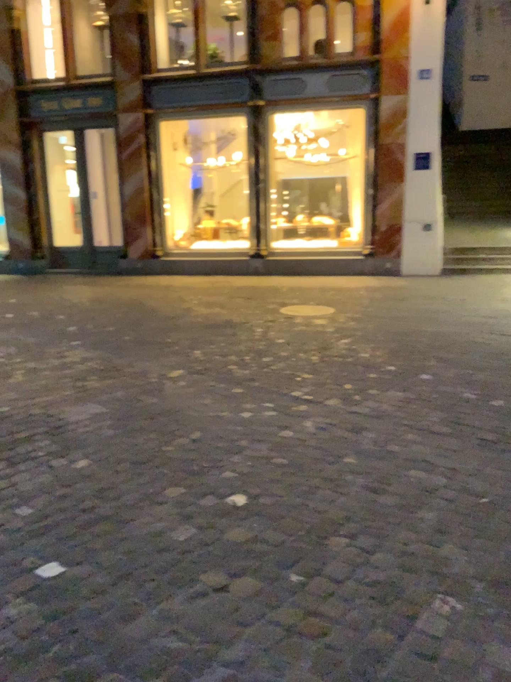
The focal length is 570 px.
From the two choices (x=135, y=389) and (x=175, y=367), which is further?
(x=175, y=367)

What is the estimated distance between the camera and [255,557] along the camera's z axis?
213cm

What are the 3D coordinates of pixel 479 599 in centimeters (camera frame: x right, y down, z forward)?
(74, 88, 188)

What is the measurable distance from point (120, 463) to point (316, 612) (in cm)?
144

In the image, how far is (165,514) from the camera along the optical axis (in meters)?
2.44

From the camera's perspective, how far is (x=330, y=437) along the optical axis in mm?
3281

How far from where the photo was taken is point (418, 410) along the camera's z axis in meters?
3.69

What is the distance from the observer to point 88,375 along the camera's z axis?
4469mm

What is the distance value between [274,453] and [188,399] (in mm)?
1048

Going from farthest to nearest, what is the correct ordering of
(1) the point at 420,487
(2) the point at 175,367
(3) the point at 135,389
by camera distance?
(2) the point at 175,367 → (3) the point at 135,389 → (1) the point at 420,487

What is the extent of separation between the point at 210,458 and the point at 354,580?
3.90ft

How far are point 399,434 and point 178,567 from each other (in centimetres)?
168

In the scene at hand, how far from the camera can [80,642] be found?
5.65 feet

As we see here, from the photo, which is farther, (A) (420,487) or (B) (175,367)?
(B) (175,367)

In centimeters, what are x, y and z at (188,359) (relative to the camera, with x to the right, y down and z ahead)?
(-56, 23, 491)

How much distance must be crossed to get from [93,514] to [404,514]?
1.33 m

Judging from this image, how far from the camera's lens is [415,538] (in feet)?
7.36

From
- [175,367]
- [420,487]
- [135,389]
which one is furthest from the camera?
[175,367]

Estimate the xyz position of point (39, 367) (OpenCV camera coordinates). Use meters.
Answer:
(-1.76, 0.28, 4.68)

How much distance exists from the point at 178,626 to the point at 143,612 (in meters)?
0.13

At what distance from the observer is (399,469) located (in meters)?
2.86

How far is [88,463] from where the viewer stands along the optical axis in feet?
9.66
